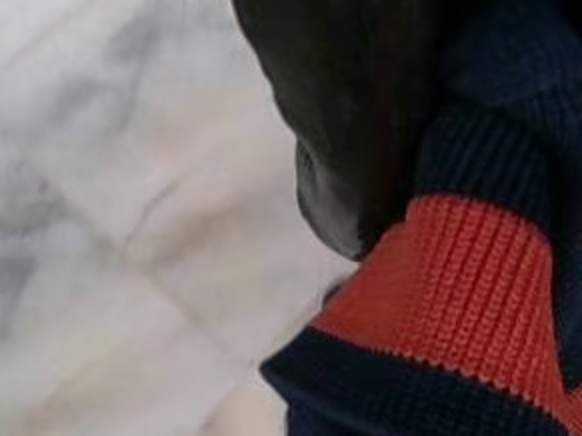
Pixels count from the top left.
distance from camera to the surface at 199,155? I need it in millimetres. Tell me briefly.

914mm from the camera.

What's the camera's distance to the surface at 77,313? I need it in millimetres. Answer in a sentence.

It's 960mm away.

In terms of depth, which comes first from the camera: the surface at 39,121 or the surface at 533,79? Answer in a sentence.

The surface at 533,79 is the nearer one.

Based on this photo, what's the distance between the surface at 199,155 and the surface at 205,93? I need it in millimetres. Tell me briefly.

Roughly 67mm.

I'd like the distance from the camera to the surface at 205,93. I need it in millimetres. Tell me briefly.

Depth: 908mm.

At what distance from the camera does the surface at 23,389 appear? I need it in millimetres. Tell me briefly.

Looks like 983mm.

camera to the surface at 91,301 distance pls
I need it in millimetres. Tell me briefly.

Maybe 955mm.

